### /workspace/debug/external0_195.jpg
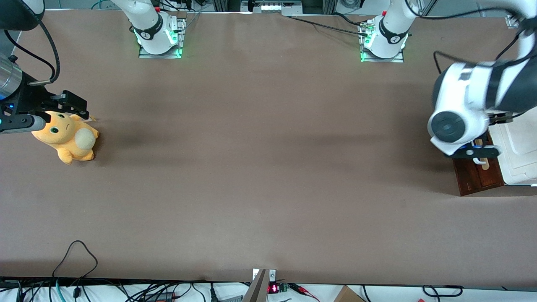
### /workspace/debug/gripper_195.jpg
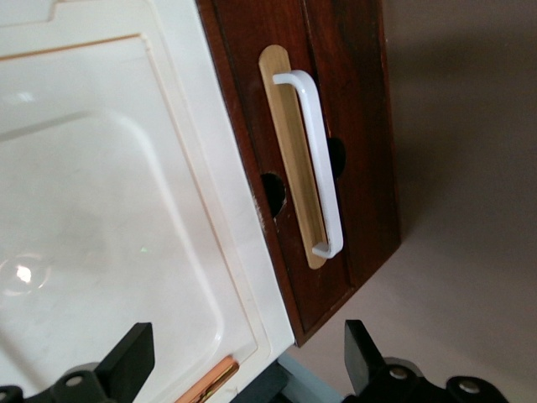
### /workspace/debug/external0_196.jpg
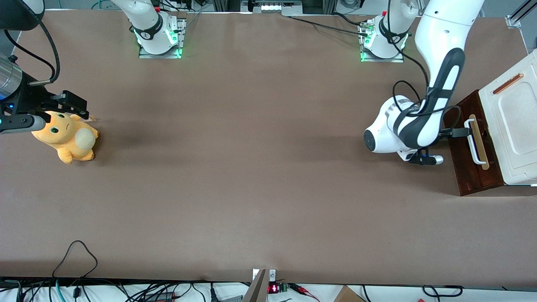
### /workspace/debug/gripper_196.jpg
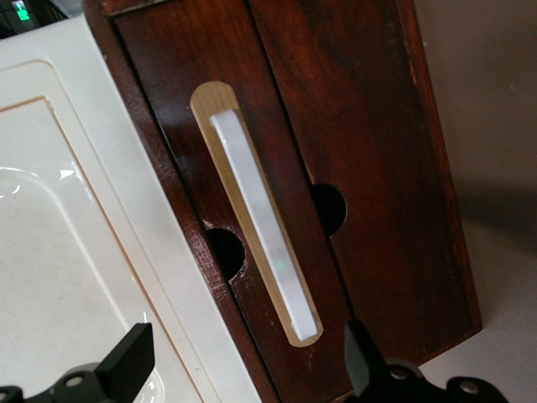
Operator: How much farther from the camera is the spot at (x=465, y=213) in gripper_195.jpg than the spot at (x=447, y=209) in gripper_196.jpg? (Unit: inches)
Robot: 3.8 inches
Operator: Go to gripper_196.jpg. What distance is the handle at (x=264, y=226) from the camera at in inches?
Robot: around 8.0 inches
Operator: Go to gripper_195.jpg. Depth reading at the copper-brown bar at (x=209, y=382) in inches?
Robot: around 10.5 inches
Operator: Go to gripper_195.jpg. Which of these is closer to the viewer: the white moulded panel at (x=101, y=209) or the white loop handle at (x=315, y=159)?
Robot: the white moulded panel
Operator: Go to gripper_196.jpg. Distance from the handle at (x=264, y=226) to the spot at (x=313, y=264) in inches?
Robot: around 2.6 inches
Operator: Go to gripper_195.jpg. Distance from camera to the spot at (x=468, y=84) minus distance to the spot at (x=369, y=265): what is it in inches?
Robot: around -3.9 inches
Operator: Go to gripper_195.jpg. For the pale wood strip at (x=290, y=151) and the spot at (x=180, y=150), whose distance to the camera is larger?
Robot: the pale wood strip at (x=290, y=151)
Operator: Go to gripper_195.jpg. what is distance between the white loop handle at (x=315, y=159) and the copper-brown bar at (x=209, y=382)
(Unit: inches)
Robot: around 7.9 inches
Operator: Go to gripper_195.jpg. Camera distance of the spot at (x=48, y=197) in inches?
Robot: around 6.9 inches
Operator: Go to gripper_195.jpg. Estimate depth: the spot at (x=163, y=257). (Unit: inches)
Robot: around 8.9 inches
